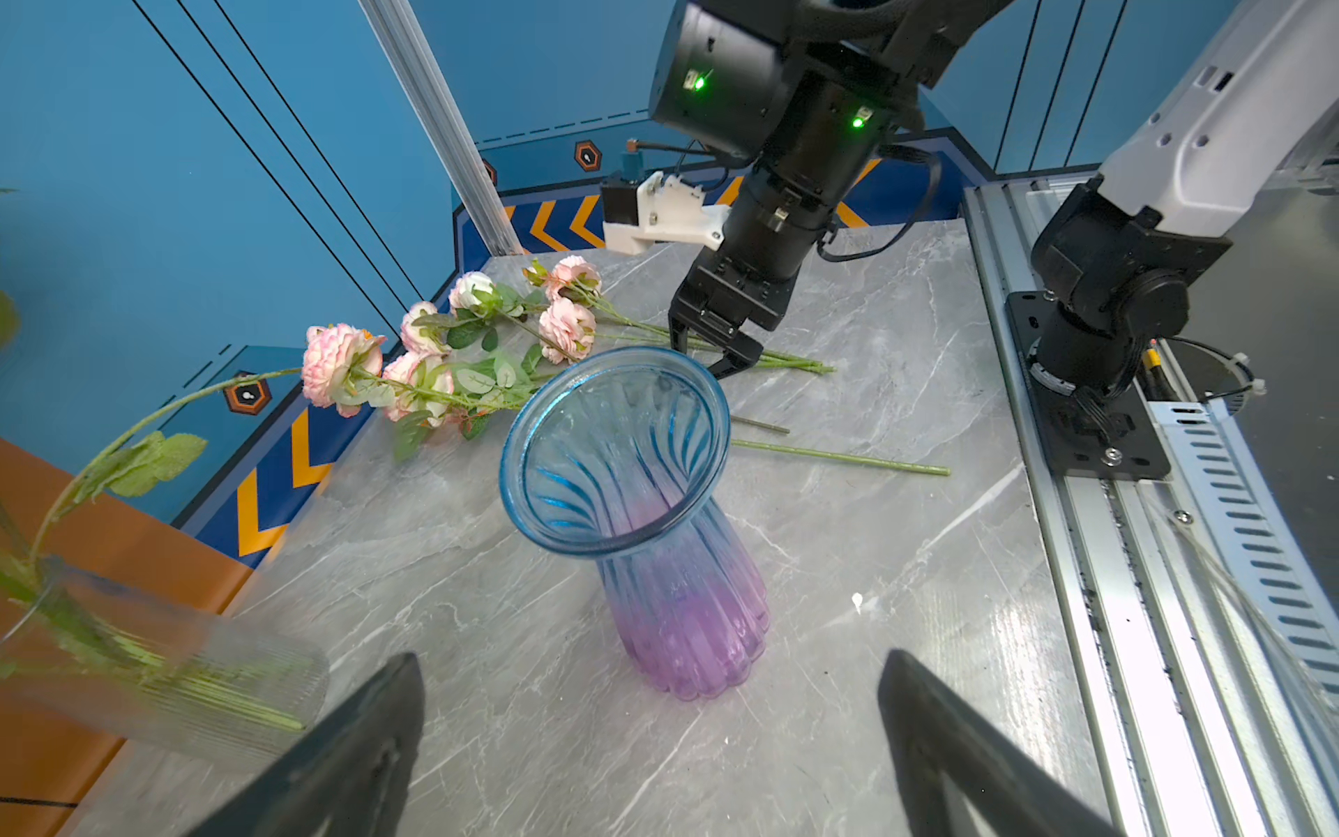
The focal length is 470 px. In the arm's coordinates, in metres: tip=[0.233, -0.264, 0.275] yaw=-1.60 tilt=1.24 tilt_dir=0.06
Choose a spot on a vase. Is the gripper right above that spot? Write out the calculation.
Vase: at (616, 448)
Spot straight below the gripper: (760, 815)
Gap right in the picture ≈ -0.037 m
Gap up in the picture ≈ 0.122 m
Picture right, in the arm's axes = (cos(yaw), sin(yaw)) = (cos(-1.60), sin(-1.60)) = (-0.029, -1.000)
Picture up, in the arm's axes = (-sin(yaw), cos(yaw)) = (1.000, -0.029)
Move = gap right × picture right + gap up × picture up = -0.037 × (-0.029, -1.000) + 0.122 × (1.000, -0.029) = (0.123, 0.033) m
New position = tip + move = (0.233, -0.264) + (0.123, 0.033) = (0.356, -0.231) m
Distance to move = √(0.123² + 0.033²) = 0.127 m
Lined up (within 0.02 m)? 0.127 ≥ 0.02, so no
